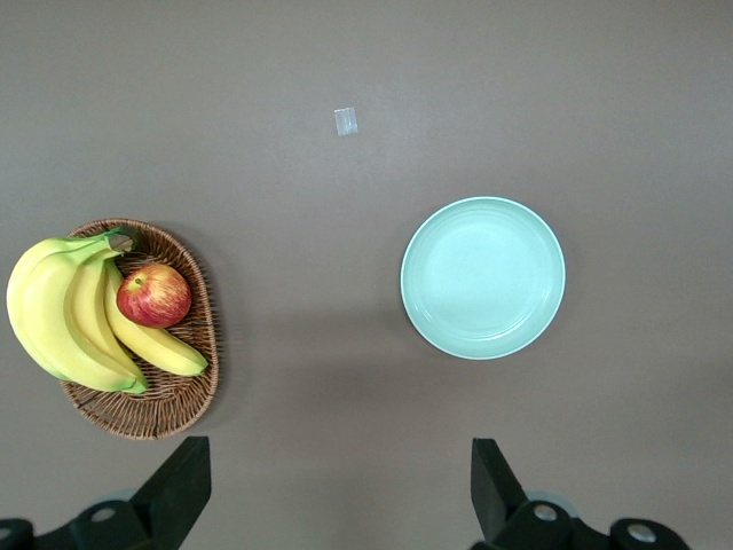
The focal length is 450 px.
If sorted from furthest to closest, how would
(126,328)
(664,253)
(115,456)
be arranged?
(115,456) > (664,253) > (126,328)

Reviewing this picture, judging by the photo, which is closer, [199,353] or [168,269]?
[168,269]

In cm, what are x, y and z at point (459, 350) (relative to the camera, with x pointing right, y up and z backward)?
(11.1, -8.7, -55.0)

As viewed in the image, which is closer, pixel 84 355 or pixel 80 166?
pixel 84 355

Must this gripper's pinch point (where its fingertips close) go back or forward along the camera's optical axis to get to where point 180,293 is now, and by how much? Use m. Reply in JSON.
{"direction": "forward", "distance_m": 0.348}

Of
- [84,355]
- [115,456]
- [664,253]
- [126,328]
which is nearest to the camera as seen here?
[84,355]

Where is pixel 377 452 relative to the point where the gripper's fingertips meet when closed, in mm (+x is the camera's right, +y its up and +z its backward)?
(20, -168, -427)

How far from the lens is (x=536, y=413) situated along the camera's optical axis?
57.9cm

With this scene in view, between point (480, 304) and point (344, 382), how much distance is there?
0.660ft

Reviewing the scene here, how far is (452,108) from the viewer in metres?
0.526

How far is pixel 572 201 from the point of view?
54.0 cm

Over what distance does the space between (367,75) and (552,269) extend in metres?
0.321

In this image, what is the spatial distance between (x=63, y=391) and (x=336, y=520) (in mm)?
407

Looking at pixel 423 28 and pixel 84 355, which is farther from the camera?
pixel 423 28

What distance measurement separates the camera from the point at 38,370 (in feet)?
1.915

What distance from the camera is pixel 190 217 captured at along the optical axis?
1.806ft

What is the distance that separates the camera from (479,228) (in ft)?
1.777

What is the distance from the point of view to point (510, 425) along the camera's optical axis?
1.910 ft

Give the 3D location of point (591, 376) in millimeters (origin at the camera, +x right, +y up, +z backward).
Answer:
(286, -125, -571)

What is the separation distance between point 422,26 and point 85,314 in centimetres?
50.1

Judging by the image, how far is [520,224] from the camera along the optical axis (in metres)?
0.537

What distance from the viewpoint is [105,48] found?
52.3 centimetres

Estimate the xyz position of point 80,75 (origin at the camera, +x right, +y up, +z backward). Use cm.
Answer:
(-34.7, 24.6, -52.8)

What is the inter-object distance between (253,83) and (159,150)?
5.58 inches

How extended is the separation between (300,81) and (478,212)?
26.3 centimetres

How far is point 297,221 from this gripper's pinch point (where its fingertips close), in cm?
41.5

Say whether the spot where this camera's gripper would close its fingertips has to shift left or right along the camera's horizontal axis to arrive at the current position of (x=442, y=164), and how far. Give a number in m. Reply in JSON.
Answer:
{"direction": "right", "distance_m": 0.098}
